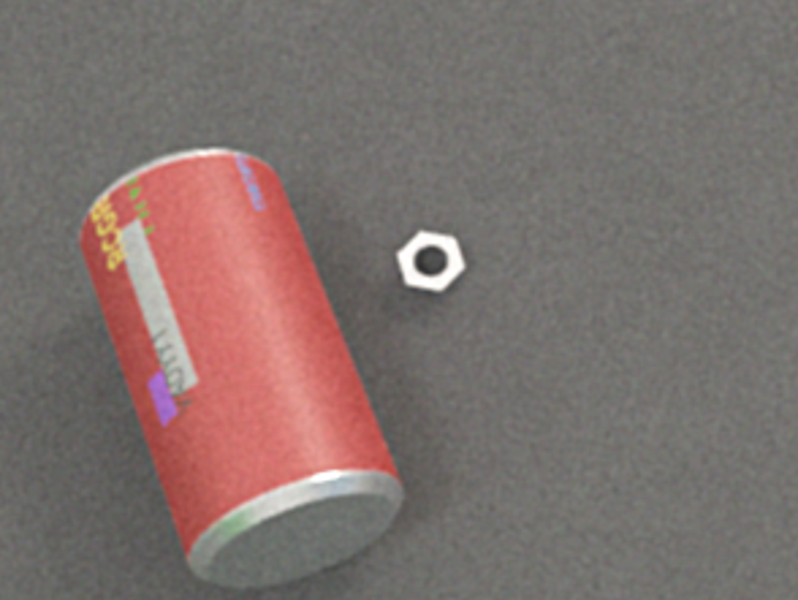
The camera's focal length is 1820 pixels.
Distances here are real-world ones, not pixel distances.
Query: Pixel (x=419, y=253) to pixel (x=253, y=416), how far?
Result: 11 cm.
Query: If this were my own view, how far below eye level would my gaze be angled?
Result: 63°.
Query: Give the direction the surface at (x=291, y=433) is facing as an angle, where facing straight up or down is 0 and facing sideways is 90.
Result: 14°.
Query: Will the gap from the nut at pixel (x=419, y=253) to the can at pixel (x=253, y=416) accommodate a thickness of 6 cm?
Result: No.
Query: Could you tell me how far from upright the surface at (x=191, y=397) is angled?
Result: 62°.
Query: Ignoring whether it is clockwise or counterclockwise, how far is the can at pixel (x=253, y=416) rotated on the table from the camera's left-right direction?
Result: 70°.
